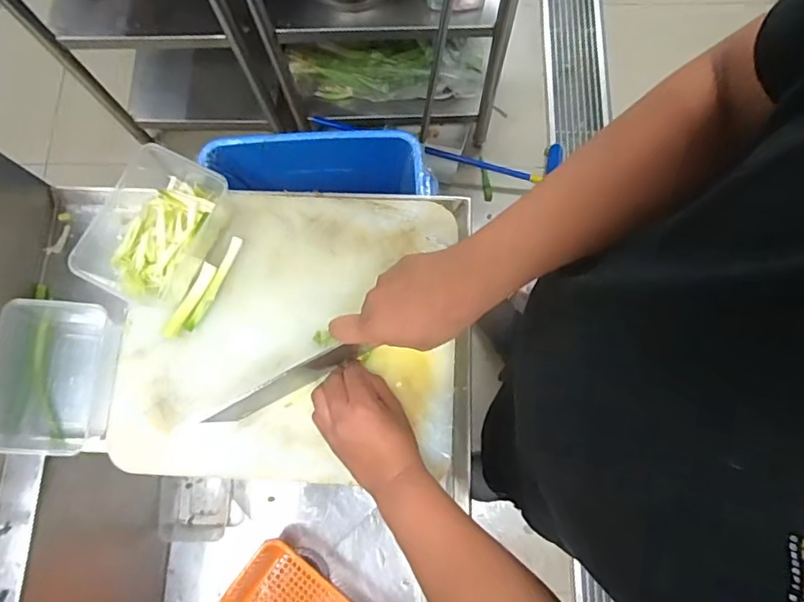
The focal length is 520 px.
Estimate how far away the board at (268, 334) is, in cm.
61.3
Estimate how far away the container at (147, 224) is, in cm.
61.8
